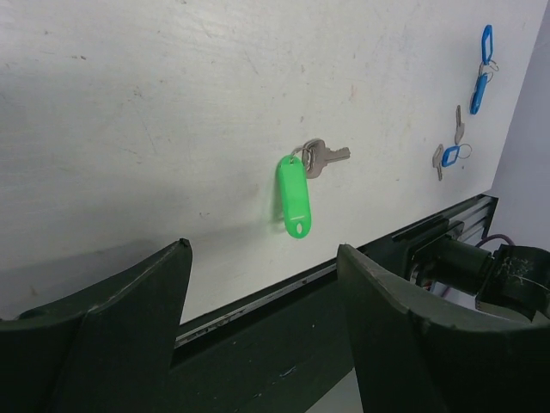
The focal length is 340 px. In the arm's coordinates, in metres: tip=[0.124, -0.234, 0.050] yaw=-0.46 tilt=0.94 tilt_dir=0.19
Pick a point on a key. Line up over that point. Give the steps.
Key: at (325, 157)
Going straight down, the gripper lands at: (212, 226)
Error right in the picture ≈ 0.091 m
Error up in the picture ≈ 0.022 m
Picture right, in the arm's axes = (cos(yaw), sin(yaw)) = (cos(-0.46), sin(-0.46)) = (0.896, -0.444)
Picture up, in the arm's axes = (-sin(yaw), cos(yaw)) = (0.444, 0.896)
Move = error right × picture right + error up × picture up = 0.091 × (0.896, -0.444) + 0.022 × (0.444, 0.896) = (0.091, -0.021) m
New position = tip + move = (0.124, -0.234) + (0.091, -0.021) = (0.215, -0.255) m
Distance to move = √(0.091² + (-0.021)²) = 0.093 m
Lined up already (within 0.02 m)? 0.093 ≥ 0.02, so no
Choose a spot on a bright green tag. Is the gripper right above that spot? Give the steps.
Bright green tag: at (293, 196)
Going straight down, the gripper lands at: (212, 226)
Error right in the picture ≈ 0.049 m
Error up in the picture ≈ 0.007 m
Picture right, in the arm's axes = (cos(yaw), sin(yaw)) = (cos(-0.46), sin(-0.46)) = (0.896, -0.444)
Picture up, in the arm's axes = (-sin(yaw), cos(yaw)) = (0.444, 0.896)
Move = error right × picture right + error up × picture up = 0.049 × (0.896, -0.444) + 0.007 × (0.444, 0.896) = (0.047, -0.015) m
New position = tip + move = (0.124, -0.234) + (0.047, -0.015) = (0.171, -0.249) m
Distance to move = √(0.047² + (-0.015)²) = 0.049 m
Lined up (within 0.02 m)? 0.049 ≥ 0.02, so no
